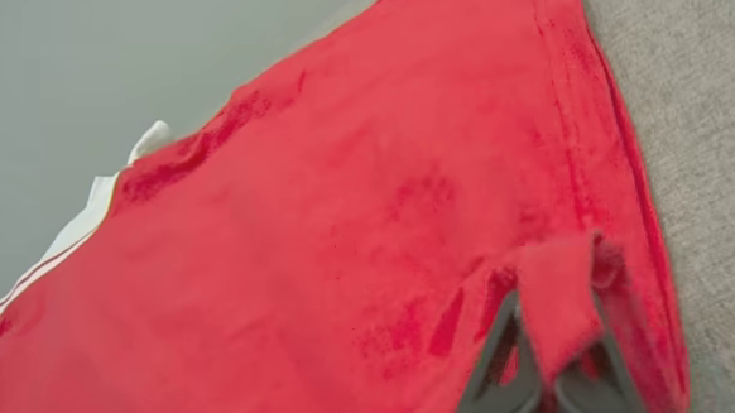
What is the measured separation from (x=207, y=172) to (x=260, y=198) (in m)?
0.072

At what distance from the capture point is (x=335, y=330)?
0.620 feet

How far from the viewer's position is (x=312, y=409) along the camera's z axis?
0.586 feet

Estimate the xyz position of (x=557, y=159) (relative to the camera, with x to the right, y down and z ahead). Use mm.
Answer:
(51, -13, 166)

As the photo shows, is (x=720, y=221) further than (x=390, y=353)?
No

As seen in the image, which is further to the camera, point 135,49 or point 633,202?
point 135,49

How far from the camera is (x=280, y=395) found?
0.192 metres

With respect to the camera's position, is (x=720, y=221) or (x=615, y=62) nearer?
(x=720, y=221)

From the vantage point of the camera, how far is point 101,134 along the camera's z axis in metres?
0.886

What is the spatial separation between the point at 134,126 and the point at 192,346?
680 millimetres

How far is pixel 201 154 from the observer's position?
1.192 ft

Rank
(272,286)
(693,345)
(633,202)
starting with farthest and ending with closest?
(272,286)
(633,202)
(693,345)

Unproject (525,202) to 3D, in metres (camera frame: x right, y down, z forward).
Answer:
(0.041, -0.001, 0.161)

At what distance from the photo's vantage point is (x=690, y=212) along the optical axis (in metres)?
0.132

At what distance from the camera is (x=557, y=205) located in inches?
6.10

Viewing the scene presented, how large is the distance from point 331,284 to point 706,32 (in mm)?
134

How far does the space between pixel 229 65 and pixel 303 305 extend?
25.05 inches

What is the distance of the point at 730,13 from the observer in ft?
0.514

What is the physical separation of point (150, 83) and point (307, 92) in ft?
1.879

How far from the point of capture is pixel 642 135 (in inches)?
6.09

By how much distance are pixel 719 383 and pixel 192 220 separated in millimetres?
250

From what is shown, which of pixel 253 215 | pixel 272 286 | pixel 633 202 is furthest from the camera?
pixel 253 215

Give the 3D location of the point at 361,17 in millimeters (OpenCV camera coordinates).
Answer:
(-1, -92, 321)
